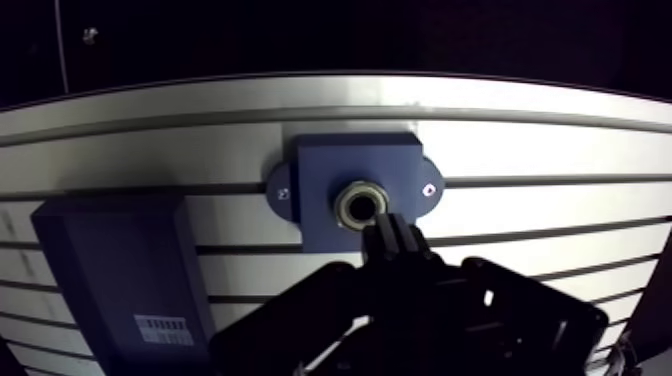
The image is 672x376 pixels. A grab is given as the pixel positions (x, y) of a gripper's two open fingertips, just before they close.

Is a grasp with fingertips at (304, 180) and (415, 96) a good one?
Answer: No

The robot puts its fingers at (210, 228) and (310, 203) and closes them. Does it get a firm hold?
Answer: No

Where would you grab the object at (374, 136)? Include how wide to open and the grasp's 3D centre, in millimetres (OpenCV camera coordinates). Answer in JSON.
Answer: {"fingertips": [[354, 96], [381, 221]], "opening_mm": 89, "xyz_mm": [30, -18, 244]}

